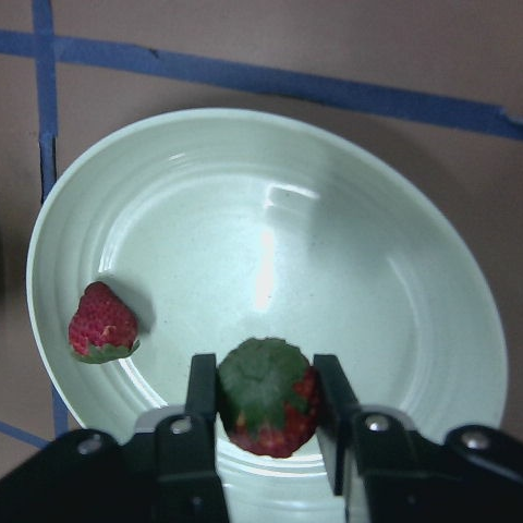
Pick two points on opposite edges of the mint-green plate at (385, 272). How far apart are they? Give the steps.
True size ~ 18.2 cm
Opposite edges: (27, 276), (480, 273)
Size in the image = sqrt((480 - 27)**2 + (276 - 273)**2) = 453 px
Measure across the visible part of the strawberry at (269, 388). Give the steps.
True size ~ 3.0 cm
Opposite edges: (269, 338), (269, 455)
Size in the image = 455 - 338 = 117 px
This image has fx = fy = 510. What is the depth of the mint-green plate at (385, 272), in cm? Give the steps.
Distance = focal length * true size / size in the image = 510 * 18.2 / 453 = 20.5 cm
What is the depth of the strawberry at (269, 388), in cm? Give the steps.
Distance = focal length * true size / size in the image = 510 * 3.0 / 117 = 13.1 cm
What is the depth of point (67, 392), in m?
0.249
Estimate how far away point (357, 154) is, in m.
0.161
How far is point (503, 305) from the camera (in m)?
0.187
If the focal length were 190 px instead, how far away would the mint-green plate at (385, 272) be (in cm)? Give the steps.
Distance = focal length * true size / size in the image = 190 * 18.2 / 453 = 7.6 cm
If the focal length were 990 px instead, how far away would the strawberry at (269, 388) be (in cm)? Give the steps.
Distance = focal length * true size / size in the image = 990 * 3.0 / 117 = 25.4 cm
